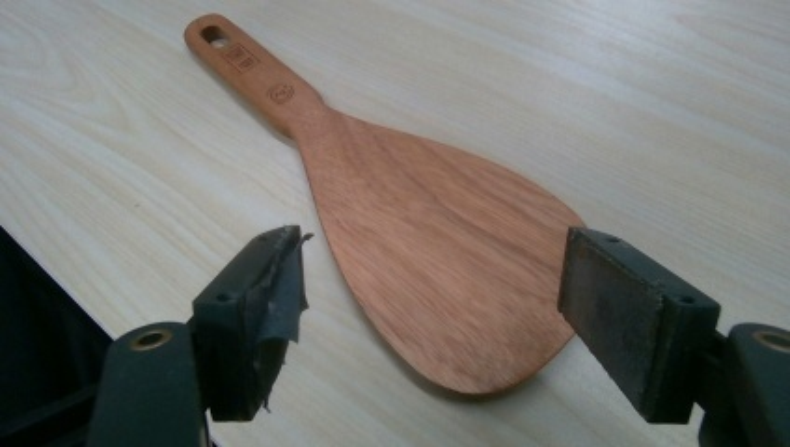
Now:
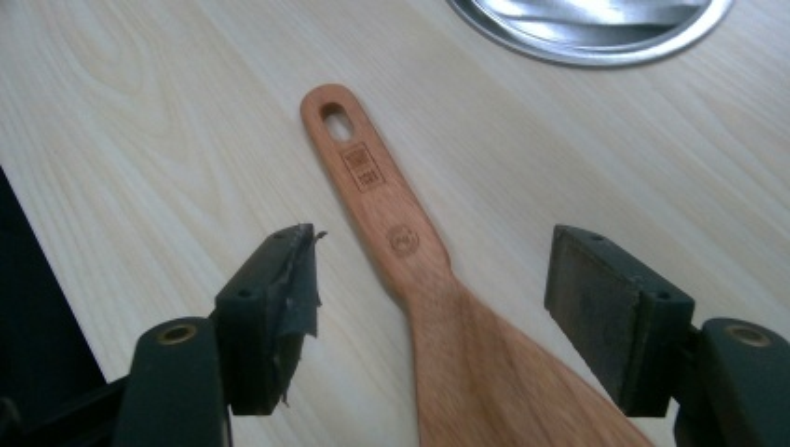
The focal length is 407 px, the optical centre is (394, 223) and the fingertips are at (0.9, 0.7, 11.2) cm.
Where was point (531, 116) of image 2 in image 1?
out of view
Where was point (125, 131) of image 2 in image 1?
[36, 93]
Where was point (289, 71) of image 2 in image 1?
[172, 21]
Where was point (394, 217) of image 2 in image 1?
[271, 80]
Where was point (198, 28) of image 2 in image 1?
[89, 13]
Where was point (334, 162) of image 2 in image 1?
[217, 61]
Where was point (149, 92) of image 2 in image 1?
[52, 62]
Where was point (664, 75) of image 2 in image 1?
out of view
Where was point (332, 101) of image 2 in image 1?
[209, 25]
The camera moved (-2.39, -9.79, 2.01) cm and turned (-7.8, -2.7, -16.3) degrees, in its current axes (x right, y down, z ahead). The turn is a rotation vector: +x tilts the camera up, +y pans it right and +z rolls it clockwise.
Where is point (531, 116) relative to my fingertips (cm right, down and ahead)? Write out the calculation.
In image 1: out of view, so can't triangulate
Depth by eye ≈ 17.2 cm
Right of the camera = (x − centre x) × depth / focal length = (531 − 394) × 17.2 / 407 = 5.8 cm
Down from the camera = (y − centre y) × depth / focal length = (116 − 223) × 17.2 / 407 = -4.5 cm
From the fingertips = (right, down, depth) − fingertips = (5.8, -4.5, 17.2) − (0.9, 0.7, 11.2) = (4.9, -5.2, 6.0) cm
Between the fingers? no
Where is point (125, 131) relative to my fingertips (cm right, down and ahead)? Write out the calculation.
In image 1: (36, 93)
Lens distortion: small
Corrected for the turn = (36, 93) rotated by (7.8, 2.7, 16.3) degrees = (104, -63)
Parallax in y = -63 − 131 = -194 px
Pixels from centre = -63 − 223 = -286 px
Depth = (focal length × move down − pixels from centre × move ahead) / parallax = (407 × (-9.79) − (-286) × 2.01) / (-194) = (-3984.53 − (-574.86)) / (-194) = -3409.67 / (-194) = 17.6 cm
Right of the camera = (x − centre x) × depth / focal length = (125 − 394) × 17.6 / 407 = -11.6 cm
Down from the camera = (y − centre y) × depth / focal length = (131 − 223) × 17.6 / 407 = -4.0 cm
From the fingertips = (right, down, depth) − fingertips = (-11.6, -4.0, 17.6) − (0.9, 0.7, 11.2) = (-12.5, -4.7, 6.4) cm
Between the fingers? no
